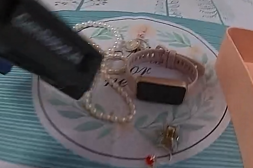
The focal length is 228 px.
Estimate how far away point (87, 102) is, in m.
0.20
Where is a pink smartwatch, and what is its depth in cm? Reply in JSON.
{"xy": [160, 84], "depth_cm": 18.0}
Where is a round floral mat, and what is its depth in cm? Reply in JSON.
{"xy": [199, 131], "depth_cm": 18.2}
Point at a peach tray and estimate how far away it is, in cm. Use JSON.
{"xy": [242, 99], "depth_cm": 17.0}
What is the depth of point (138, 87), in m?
0.19
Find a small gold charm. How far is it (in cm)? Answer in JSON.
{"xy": [167, 139], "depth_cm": 17.7}
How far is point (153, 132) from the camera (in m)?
0.18
